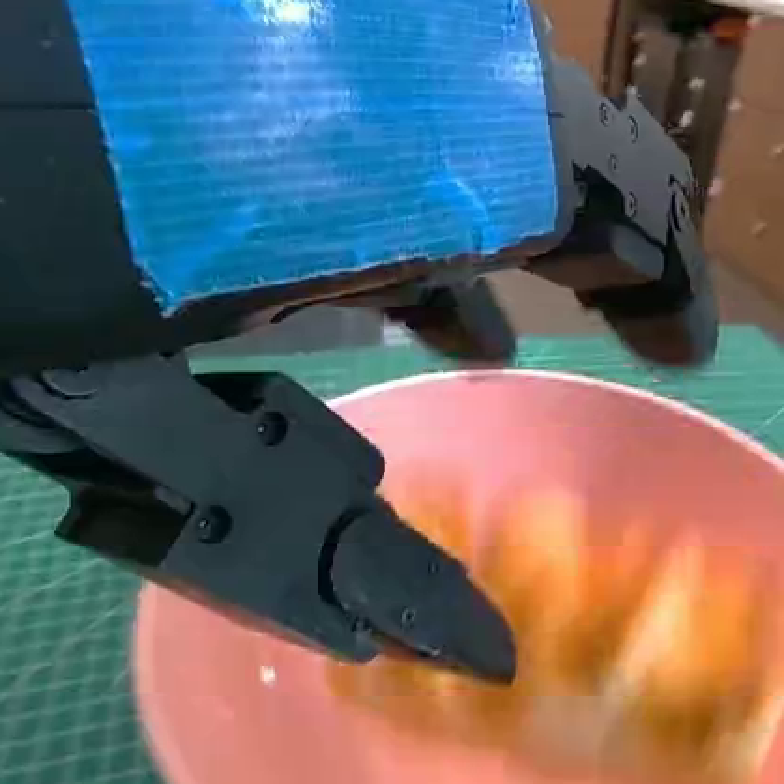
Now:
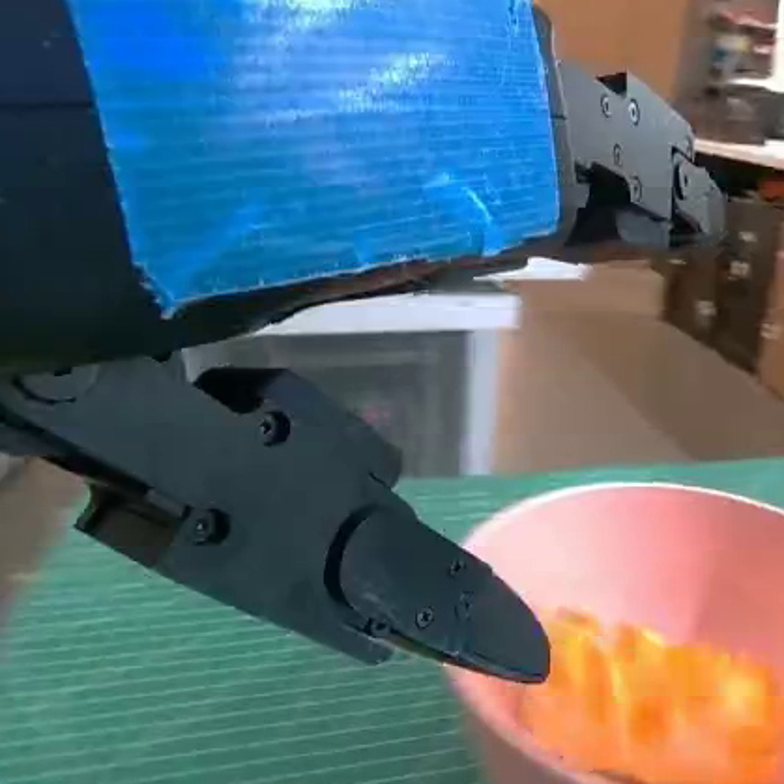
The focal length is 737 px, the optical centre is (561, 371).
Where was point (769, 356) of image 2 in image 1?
[712, 215]
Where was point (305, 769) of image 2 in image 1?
[18, 762]
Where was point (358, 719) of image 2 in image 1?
[113, 681]
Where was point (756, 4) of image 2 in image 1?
out of view
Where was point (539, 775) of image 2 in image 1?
out of view
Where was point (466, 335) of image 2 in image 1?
hidden
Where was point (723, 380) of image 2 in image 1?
hidden
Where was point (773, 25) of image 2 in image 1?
out of view
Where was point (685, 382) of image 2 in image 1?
hidden
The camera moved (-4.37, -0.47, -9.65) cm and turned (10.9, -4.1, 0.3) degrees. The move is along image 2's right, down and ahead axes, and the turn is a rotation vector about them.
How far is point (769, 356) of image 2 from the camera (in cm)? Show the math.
Same point in image 1: (712, 215)
Lens distortion: small
Without the rotation = (712, 215) rotated by (-10.9, 4.1, -0.3) degrees = (764, 355)
Parallax in x = 764 - 769 = -5 px, too small to triangulate
Depth ≈ 274.4 cm
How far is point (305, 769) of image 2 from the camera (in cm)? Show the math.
Same point in image 1: (18, 762)
Lens distortion: small
Without the rotation = (18, 762) rotated by (-10.9, 4.1, -0.3) degrees = (35, 940)
Parallax in x = 35 - 305 = -270 px
Pixels from centre = 35 - 561 = -526 px
Depth = (focal length * move right - pixels from centre * move ahead) / parallax = (737 * (-4.37) - (-526) * (-9.65)) / (-270) = (-3220.69 - 5075.9) / (-270) = -8296.59 / (-270) = 30.7 cm
